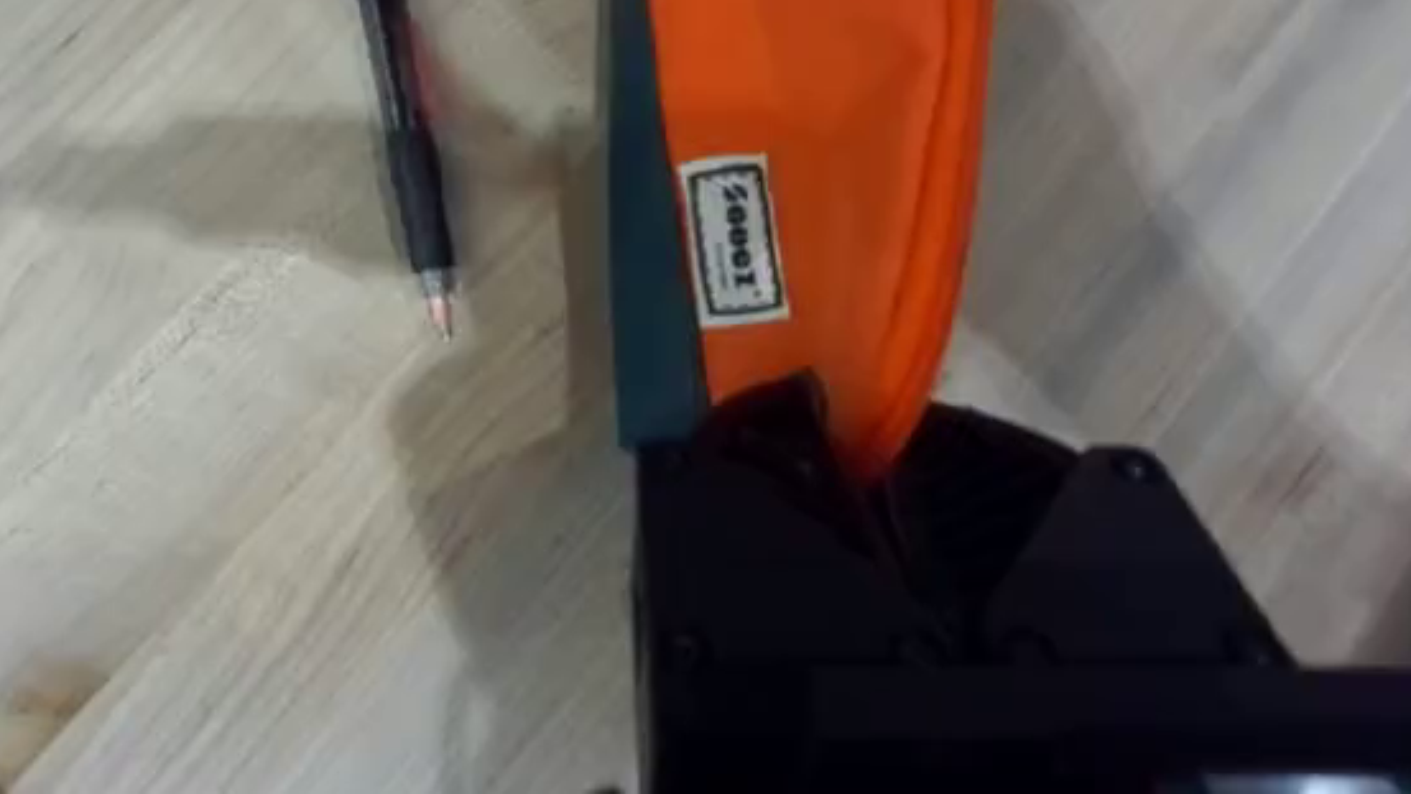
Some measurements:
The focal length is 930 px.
Say the depth of the small white label. Give it in centimetres. Roughly is fine. Reply in plain English.
Approximately 19 cm.
What size is the small white label along its longest edge? Give it in centimetres. Roughly is fine. Reply in plain English.
Around 3 cm, longest side.
Can the hand, opened 3.9 cm, get around the small white label?
yes
